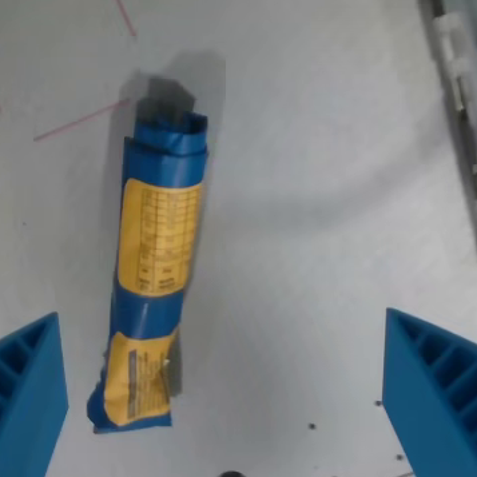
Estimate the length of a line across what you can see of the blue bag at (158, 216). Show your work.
True span ≈ 15.8 cm
Edges: (129, 428), (177, 84)
Span in pixels = √((177 - 129)² + (428 - 84)²) = 347 px
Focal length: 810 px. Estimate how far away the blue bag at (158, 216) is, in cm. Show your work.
Distance = focal length × true span / span in pixels = 810 × 15.8 / 347 = 36.9 cm
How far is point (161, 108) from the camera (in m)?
0.345
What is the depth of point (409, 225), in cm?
37.3
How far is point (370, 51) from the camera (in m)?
0.338
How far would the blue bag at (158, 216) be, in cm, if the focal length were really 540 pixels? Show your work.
Distance = focal length × true span / span in pixels = 540 × 15.8 / 347 = 24.6 cm
